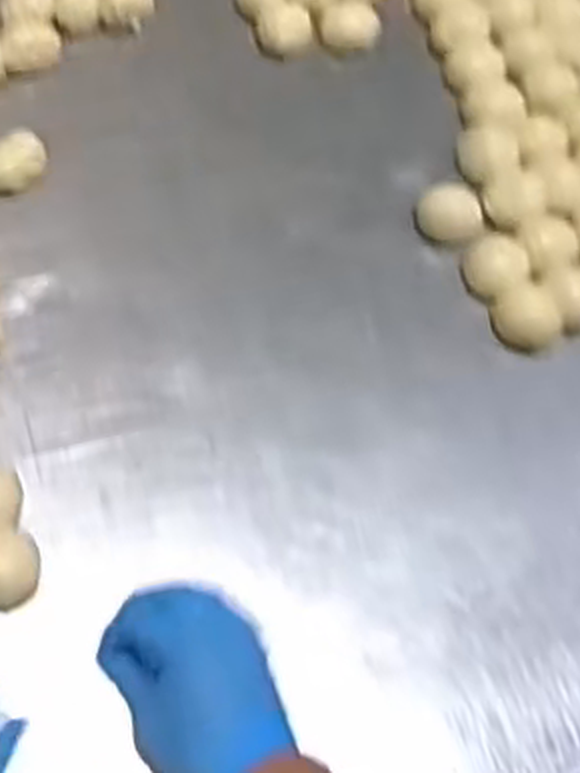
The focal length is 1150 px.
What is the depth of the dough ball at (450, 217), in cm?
81.4
